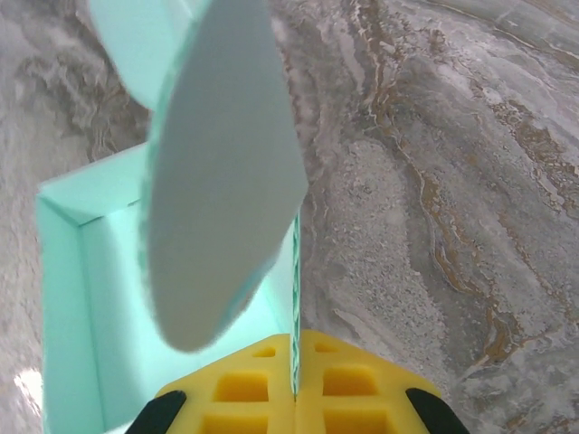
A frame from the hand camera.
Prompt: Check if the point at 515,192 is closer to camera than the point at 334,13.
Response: Yes.

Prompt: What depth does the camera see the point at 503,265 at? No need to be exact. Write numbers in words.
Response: Twenty-two centimetres.

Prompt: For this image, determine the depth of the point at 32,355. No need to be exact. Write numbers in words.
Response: Twenty-one centimetres.

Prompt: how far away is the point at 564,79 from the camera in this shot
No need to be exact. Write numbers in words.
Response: Twenty-eight centimetres.

